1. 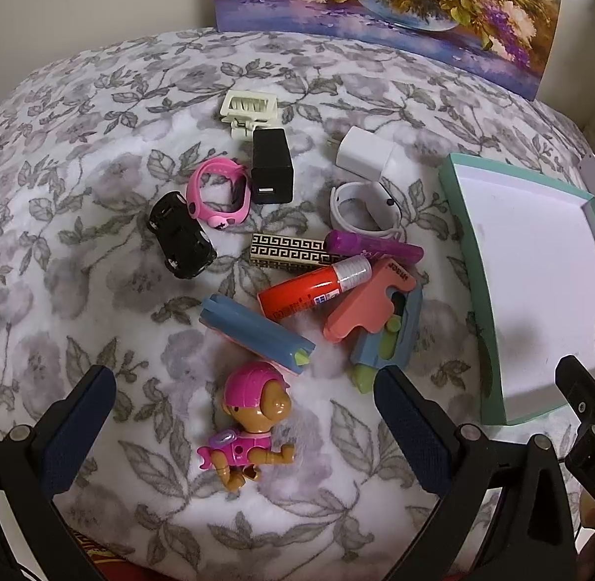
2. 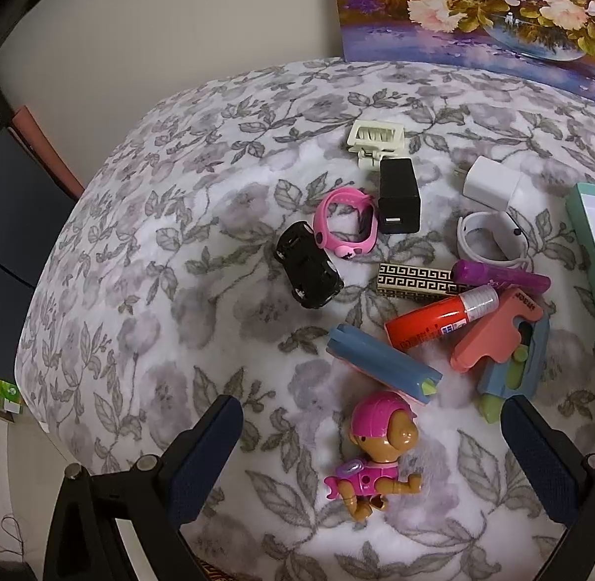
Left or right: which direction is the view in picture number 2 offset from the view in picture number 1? left
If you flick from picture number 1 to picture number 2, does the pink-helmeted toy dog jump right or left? right
